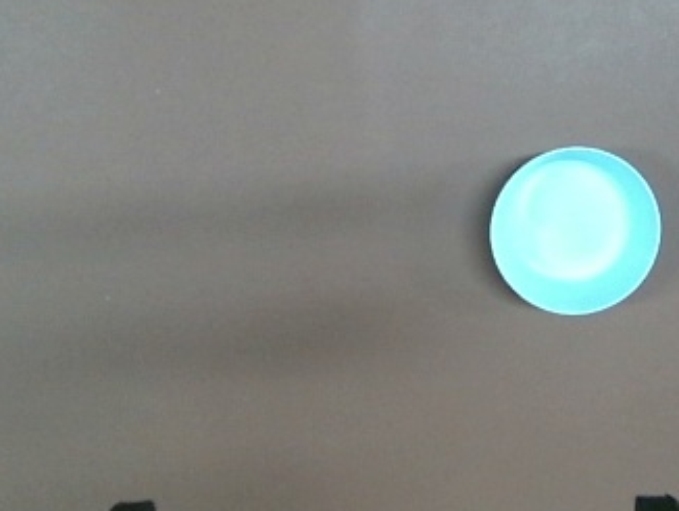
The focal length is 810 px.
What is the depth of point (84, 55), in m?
0.601
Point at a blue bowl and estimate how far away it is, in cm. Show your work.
Position in the image: (577, 226)
Endpoints: (490, 230), (659, 230)
Size in pixels = 659 - 490 = 169 px
Actual size ≈ 12.2 cm
Distance = focal length * actual size / size in pixels = 810 * 12.2 / 169 = 58.5 cm
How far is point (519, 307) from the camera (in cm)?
62.5
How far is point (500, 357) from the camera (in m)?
0.633
